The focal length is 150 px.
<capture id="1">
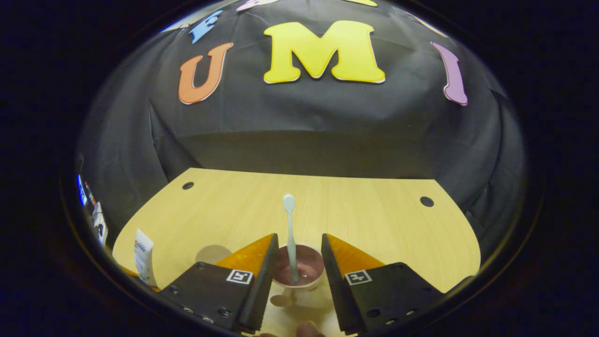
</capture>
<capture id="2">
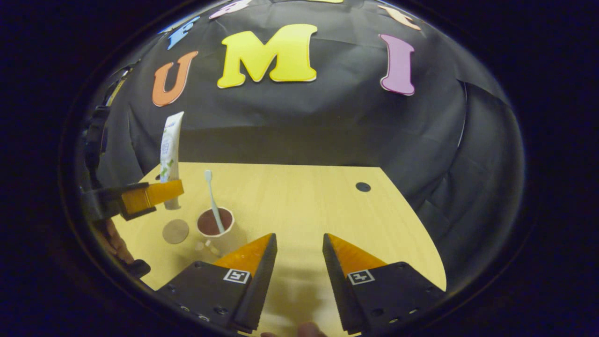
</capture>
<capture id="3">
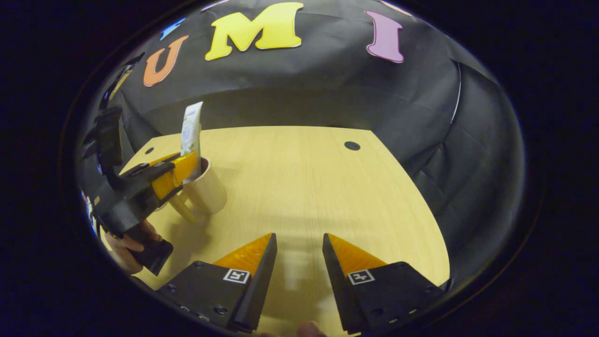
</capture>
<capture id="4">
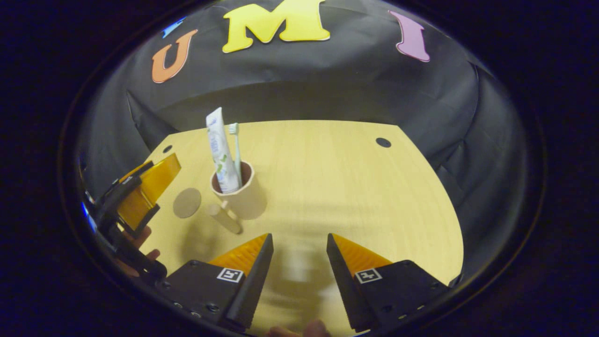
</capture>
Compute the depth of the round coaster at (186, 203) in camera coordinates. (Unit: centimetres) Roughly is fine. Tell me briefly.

Somewhere near 30 cm.

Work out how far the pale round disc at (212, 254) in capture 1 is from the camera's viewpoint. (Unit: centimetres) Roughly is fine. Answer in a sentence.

It's 24 cm away.

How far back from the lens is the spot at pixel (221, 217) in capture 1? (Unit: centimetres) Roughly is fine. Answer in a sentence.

The spot at pixel (221, 217) in capture 1 sits about 36 cm away.

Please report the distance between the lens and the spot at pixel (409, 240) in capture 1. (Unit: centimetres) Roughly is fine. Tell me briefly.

Roughly 25 cm from the viewpoint.

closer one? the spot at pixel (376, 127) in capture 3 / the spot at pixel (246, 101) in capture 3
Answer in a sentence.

That's the spot at pixel (246, 101) in capture 3.

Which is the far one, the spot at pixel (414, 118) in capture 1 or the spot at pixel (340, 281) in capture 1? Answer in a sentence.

The farther one is the spot at pixel (414, 118) in capture 1.

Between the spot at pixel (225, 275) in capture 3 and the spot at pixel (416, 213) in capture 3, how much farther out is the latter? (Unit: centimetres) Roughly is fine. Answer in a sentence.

The spot at pixel (416, 213) in capture 3 sits 21 cm further back.

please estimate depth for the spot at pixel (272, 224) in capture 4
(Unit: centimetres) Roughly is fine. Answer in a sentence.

That's 27 cm.

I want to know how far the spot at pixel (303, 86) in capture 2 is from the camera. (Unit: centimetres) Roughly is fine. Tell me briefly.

Somewhere near 42 cm.

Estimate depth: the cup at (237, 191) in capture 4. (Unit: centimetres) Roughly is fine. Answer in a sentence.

I'd say 21 cm.

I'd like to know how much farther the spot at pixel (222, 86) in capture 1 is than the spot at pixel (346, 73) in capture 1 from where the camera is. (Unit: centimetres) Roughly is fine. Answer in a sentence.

The gap is 8 cm.

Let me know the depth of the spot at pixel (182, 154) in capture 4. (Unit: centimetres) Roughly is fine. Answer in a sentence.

It's about 45 cm away.

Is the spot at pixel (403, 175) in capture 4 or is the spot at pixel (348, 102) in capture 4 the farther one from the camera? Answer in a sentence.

The spot at pixel (348, 102) in capture 4 is the more distant one.

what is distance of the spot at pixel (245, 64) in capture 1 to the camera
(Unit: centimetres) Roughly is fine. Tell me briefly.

35 cm, roughly.

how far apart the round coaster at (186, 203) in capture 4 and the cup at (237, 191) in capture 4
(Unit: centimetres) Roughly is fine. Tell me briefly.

Just about 22 cm.

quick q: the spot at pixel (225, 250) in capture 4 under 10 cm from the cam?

Nope

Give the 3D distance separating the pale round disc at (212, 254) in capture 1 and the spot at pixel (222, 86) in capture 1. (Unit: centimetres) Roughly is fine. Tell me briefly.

roughly 58 cm

